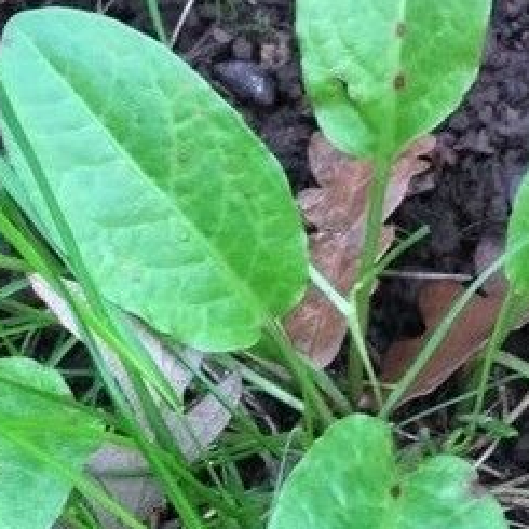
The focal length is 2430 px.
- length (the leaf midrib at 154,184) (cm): 7
